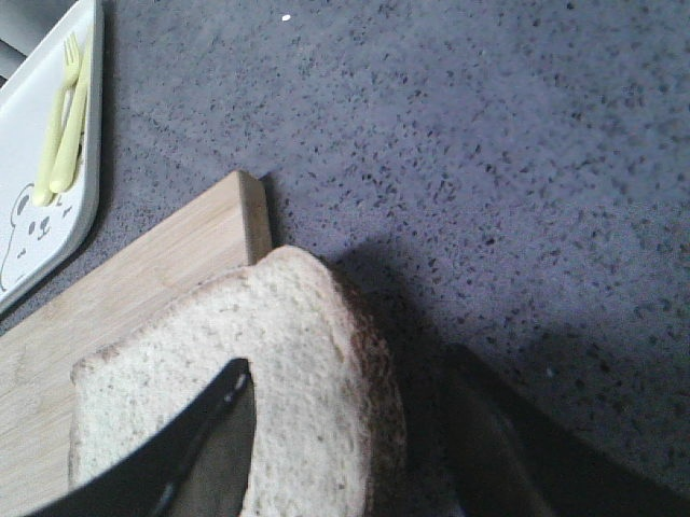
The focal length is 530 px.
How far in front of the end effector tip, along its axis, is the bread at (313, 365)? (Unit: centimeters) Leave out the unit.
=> 3.2
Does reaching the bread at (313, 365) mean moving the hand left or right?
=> left
